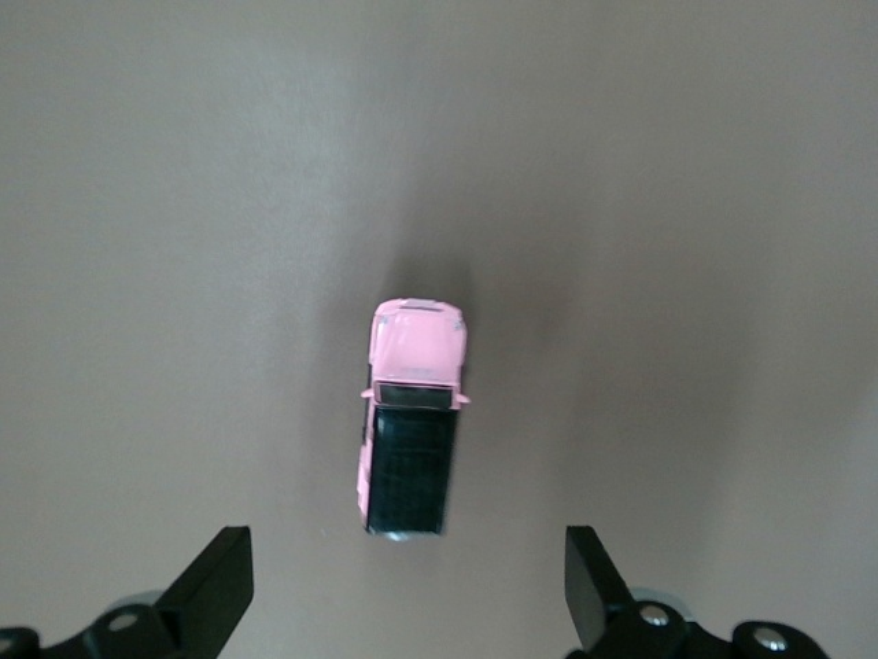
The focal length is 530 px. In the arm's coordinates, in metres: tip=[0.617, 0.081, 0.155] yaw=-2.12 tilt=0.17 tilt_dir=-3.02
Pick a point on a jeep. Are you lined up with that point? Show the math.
Jeep: pixel (410, 431)
Going straight down, the gripper lands at: (400, 415)
Offset right in the picture ≈ 0.005 m
Offset up in the picture ≈ -0.009 m
Picture right, in the arm's axes = (cos(yaw), sin(yaw)) = (cos(-2.12), sin(-2.12)) = (-0.522, -0.853)
Picture up, in the arm's axes = (-sin(yaw), cos(yaw)) = (0.853, -0.522)
Move = offset right · picture right + offset up · picture up = 0.005 · (-0.522, -0.853) + (-0.009) · (0.853, -0.522) = (-0.010, 0.000) m
Goal = tip + move = (0.617, 0.081) + (-0.010, 0.000) = (0.607, 0.081) m
Distance to move = √((-0.010)² + 0.000²) = 0.010 m
Lined up (within 0.02 m)? 0.010 < 0.02, so yes
